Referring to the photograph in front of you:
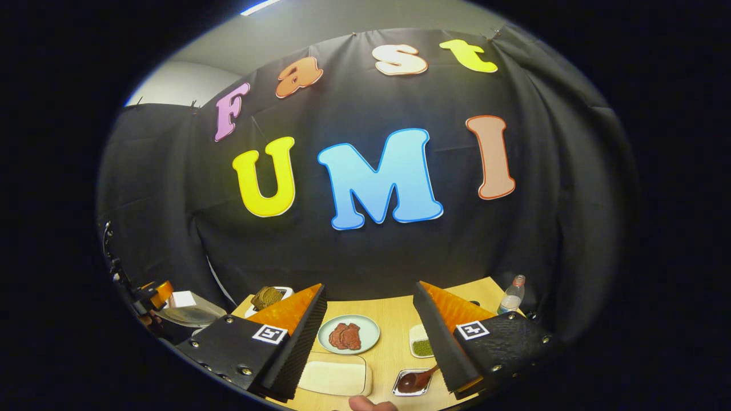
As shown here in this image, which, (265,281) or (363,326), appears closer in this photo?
(363,326)

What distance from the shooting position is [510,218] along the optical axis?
0.498 meters

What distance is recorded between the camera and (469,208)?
51.4cm

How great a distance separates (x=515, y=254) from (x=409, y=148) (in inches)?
24.13

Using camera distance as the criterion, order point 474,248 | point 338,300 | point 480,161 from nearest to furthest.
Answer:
1. point 480,161
2. point 474,248
3. point 338,300

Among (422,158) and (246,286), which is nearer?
(422,158)

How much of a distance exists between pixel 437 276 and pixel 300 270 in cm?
52.2

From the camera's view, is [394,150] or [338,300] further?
[338,300]

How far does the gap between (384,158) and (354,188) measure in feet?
0.452

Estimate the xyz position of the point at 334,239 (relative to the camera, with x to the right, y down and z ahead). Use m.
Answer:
(-0.107, 0.116, 0.601)

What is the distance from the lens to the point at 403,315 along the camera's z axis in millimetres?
523

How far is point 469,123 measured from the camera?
0.451 m

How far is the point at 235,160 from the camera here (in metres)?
0.577

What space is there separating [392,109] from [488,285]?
784mm

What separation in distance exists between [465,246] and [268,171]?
29.65 inches

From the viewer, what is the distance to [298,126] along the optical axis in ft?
1.778

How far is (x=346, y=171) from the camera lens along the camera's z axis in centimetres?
54.7

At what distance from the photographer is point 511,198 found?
0.480 metres

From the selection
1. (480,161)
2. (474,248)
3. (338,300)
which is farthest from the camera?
(338,300)

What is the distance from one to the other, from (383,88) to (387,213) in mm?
474

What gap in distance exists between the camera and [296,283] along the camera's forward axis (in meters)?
0.667

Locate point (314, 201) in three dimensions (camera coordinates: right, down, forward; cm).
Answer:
(-17.0, -2.8, 58.3)

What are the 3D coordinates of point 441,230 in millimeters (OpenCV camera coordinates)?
(238, 76, 542)
